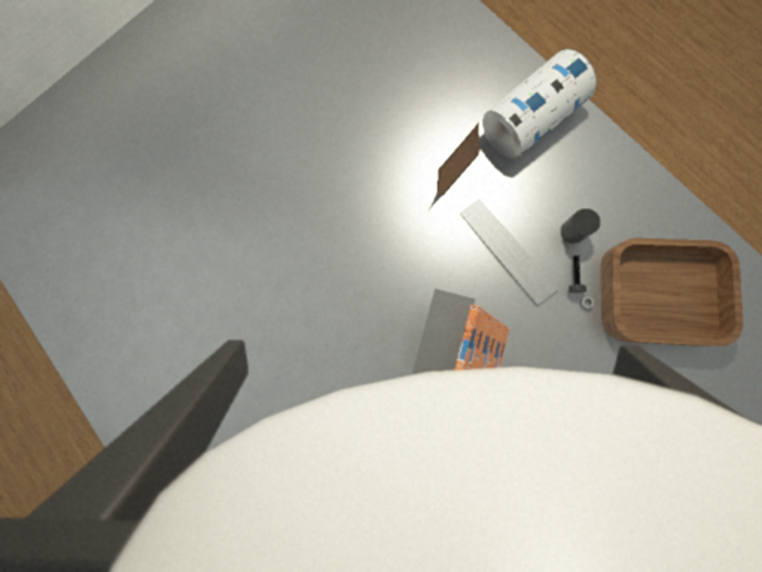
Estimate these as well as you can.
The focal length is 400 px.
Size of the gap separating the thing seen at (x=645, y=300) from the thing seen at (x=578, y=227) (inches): 1
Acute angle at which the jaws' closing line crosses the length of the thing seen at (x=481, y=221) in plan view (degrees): 52
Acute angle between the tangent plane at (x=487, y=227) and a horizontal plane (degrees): 0
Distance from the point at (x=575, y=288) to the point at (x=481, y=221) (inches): 5
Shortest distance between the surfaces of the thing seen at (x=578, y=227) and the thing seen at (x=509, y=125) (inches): 4
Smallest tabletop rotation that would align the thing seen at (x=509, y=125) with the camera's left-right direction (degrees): 39
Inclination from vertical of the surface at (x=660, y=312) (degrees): 90
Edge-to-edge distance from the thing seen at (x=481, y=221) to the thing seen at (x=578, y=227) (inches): 2
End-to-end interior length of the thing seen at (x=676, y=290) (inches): 5
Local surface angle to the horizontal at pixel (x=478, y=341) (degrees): 67
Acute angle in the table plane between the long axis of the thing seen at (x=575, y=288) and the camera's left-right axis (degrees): 88
